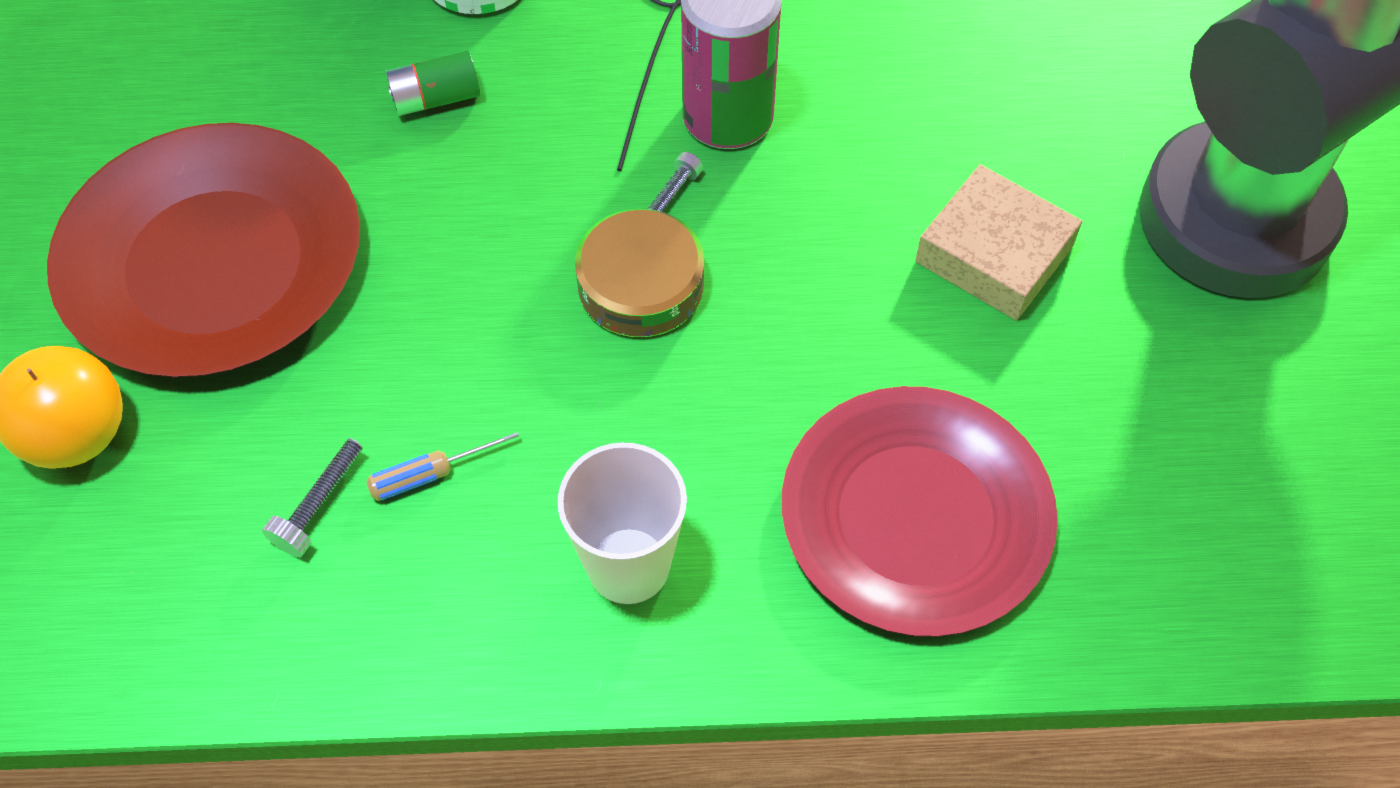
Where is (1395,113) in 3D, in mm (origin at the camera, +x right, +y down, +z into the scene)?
(505, -204, 1100)

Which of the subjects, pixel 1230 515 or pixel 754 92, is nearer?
pixel 1230 515

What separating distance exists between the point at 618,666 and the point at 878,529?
0.180 m

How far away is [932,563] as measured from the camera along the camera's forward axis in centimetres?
92.0

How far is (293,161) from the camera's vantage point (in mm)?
1054

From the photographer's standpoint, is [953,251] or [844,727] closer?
[844,727]

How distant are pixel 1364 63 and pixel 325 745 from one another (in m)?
0.708

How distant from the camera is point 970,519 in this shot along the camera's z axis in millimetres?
935

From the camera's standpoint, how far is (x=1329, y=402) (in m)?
0.981

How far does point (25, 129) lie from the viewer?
109.1 centimetres

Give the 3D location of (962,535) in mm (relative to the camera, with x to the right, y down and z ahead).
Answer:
(161, 87, 930)

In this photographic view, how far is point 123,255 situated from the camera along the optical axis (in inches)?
40.57

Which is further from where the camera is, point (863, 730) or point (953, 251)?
point (953, 251)

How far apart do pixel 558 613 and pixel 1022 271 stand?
1.228ft

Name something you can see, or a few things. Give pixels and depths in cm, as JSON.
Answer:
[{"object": "screwdriver", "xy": [418, 471], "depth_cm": 93.6}, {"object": "box", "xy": [998, 241], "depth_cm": 100.6}]

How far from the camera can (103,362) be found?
0.994 m

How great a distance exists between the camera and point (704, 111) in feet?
3.444

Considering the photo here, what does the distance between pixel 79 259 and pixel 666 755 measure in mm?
833
